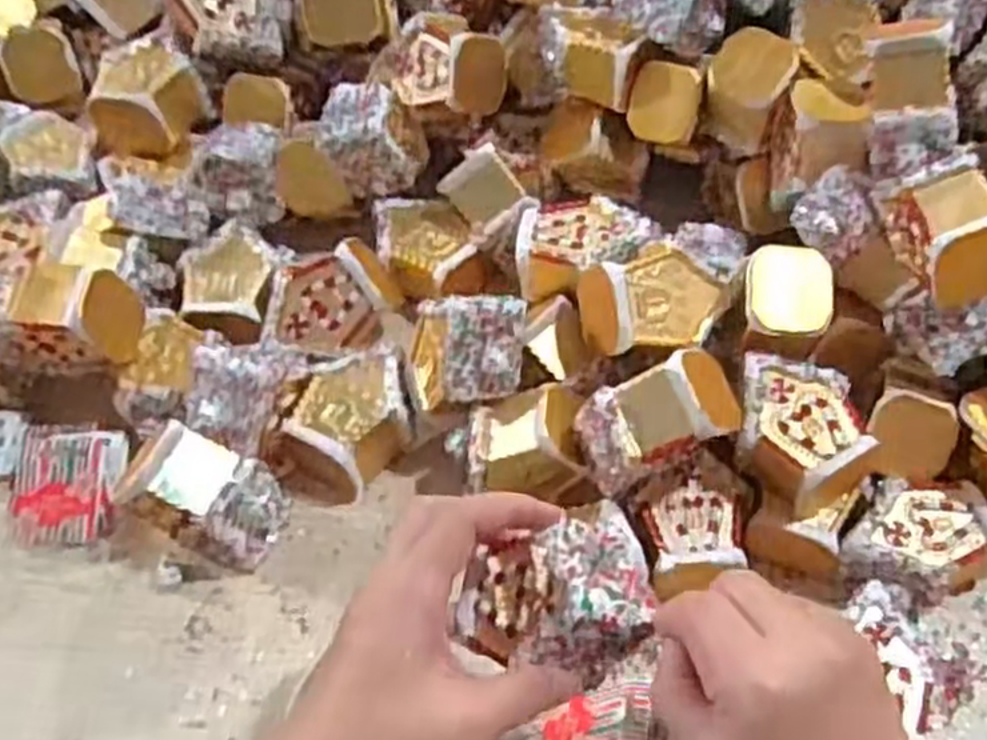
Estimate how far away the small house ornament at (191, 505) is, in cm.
52.6
